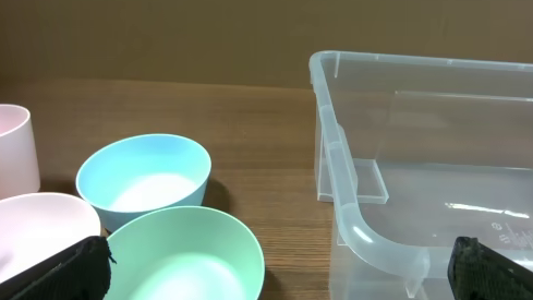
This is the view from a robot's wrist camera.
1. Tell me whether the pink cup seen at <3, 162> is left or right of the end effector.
Should be left.
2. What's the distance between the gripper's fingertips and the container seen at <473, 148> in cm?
39.7 cm from the fingertips.
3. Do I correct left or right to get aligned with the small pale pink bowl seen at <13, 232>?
Should be left.
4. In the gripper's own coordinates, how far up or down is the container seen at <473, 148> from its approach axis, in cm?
Move 13.4 cm down.
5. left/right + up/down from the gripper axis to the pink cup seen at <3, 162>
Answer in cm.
Shift 24.3 cm left and 8.9 cm down.
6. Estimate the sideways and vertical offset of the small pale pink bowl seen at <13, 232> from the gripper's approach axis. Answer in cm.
Move 22.0 cm left and 13.1 cm down.
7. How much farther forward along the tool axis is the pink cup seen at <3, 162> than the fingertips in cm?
19.0 cm in the pointing direction.
